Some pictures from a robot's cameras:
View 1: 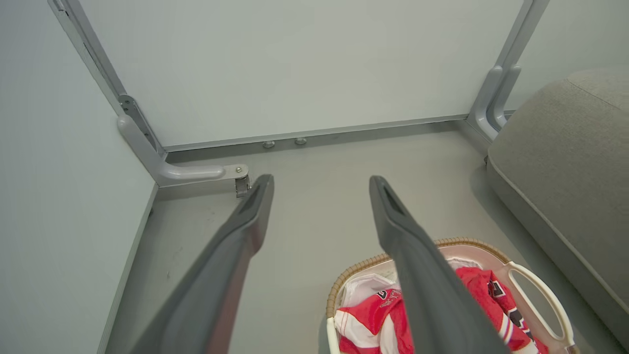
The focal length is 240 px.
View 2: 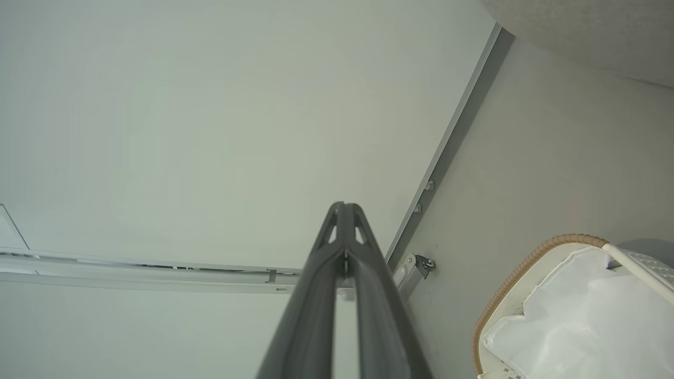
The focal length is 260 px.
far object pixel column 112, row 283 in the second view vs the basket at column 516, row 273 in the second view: pixel column 112, row 283 in the second view
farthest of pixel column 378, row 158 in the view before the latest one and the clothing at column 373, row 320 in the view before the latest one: pixel column 378, row 158 in the view before the latest one
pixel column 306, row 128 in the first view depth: 673 mm
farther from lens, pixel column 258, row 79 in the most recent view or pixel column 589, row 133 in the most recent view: pixel column 258, row 79 in the most recent view
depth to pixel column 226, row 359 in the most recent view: 620 mm
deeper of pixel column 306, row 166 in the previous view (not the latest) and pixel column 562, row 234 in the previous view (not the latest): pixel column 306, row 166 in the previous view (not the latest)
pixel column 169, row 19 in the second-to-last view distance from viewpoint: 437 mm
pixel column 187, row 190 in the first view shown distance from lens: 625 mm
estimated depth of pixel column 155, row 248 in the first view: 514 mm
